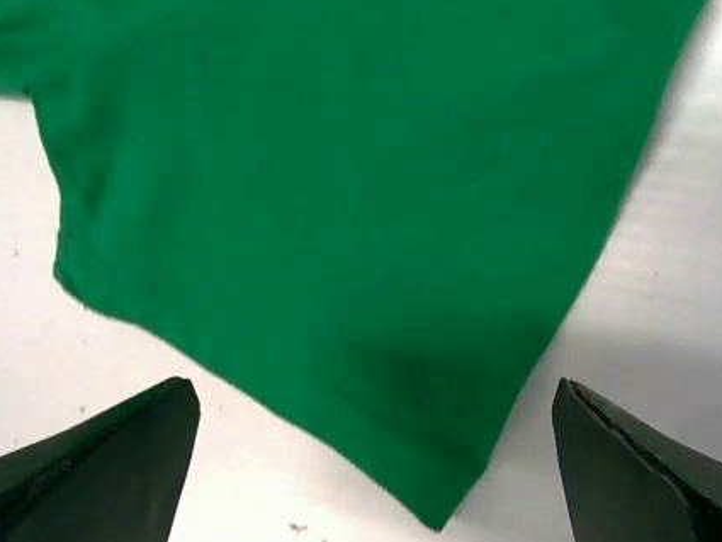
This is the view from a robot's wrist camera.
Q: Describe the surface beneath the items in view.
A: It is a whitish surface with small dark specks and marks, and it looks greyer towards the right.
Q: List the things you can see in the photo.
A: A piece of green fabric, perhaps a garment, lies on a pale surface, with two dark gripper fingers at the bottom corners.
Q: Determine whether pixel (386, 36) is positioned at a distance of less than 130 millimetres from the camera. Answer yes or no.
A: No.
Q: From this vantage point, how far off is pixel (328, 160)? Reply in plain English.
A: Along the camera's viewing axis, pixel (328, 160) is 192 millimetres out.
Q: Along the viewing direction, how far away is the t-shirt at pixel (318, 123)? Reply in plain English.
A: The t-shirt at pixel (318, 123) has a depth from the camera of 190 millimetres.
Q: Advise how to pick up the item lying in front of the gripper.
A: Pinch it gently at an edge or the corner nearest the gripper, then lift slowly, since it is soft and will droop and fold.
